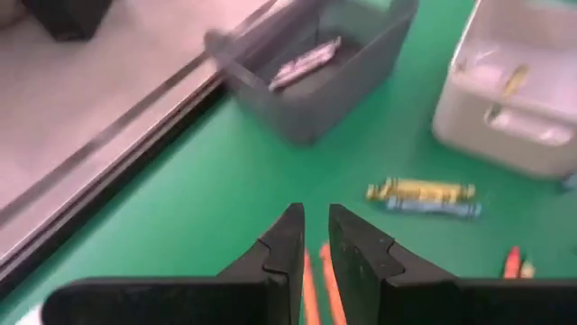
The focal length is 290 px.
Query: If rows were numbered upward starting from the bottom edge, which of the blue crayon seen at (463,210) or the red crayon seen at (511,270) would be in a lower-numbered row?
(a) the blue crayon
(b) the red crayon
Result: b
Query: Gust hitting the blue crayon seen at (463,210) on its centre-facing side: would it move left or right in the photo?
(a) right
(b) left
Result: a
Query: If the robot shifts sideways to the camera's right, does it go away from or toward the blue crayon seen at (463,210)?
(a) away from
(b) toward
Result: b
